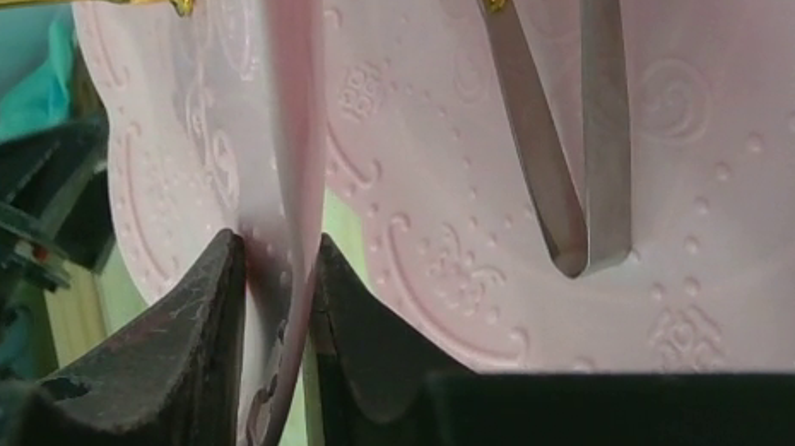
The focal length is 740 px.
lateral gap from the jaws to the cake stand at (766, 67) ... right by 10.5 cm
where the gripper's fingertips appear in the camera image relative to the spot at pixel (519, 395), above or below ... above
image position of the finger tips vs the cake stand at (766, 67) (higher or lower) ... lower
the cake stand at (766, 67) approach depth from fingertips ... 3.2 cm
